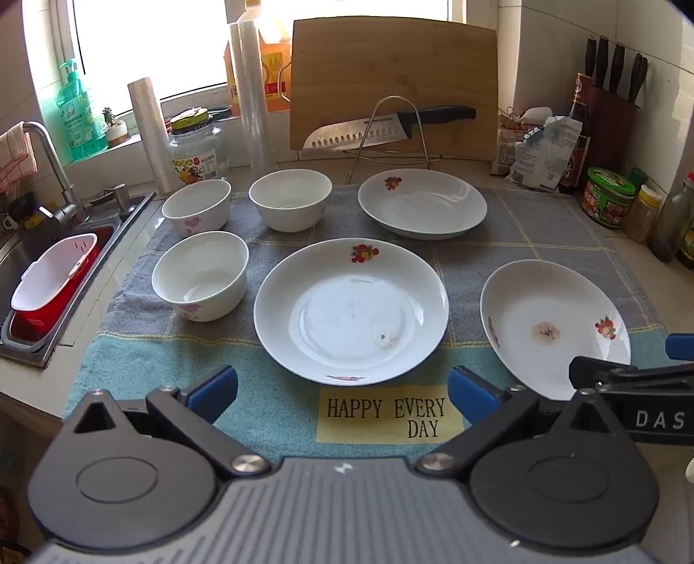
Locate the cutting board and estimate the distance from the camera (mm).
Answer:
(393, 83), 448 mm

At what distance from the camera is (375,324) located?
0.312 meters

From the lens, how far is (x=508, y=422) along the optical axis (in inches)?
2.81

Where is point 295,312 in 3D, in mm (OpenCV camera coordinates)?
(-49, 21, 322)

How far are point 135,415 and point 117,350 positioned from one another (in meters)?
0.302

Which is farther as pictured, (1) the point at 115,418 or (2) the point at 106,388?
(2) the point at 106,388

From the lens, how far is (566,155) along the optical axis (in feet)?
1.454

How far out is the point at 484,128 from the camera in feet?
1.504

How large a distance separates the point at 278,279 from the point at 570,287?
13.02 inches

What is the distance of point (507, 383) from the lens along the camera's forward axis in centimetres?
26.1

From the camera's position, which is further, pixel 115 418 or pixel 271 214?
pixel 271 214

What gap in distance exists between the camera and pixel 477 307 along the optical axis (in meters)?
0.327

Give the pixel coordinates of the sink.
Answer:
[13,262]

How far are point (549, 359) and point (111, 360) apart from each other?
1.533ft

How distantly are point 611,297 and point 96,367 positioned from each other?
0.643 m

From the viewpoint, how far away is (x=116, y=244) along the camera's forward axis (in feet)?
1.491

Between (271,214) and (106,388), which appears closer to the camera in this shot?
(106,388)

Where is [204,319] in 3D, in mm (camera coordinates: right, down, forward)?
(-144, 29, 312)

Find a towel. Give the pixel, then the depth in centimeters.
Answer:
(143, 373), 28.4 centimeters

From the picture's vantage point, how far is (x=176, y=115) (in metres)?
0.605
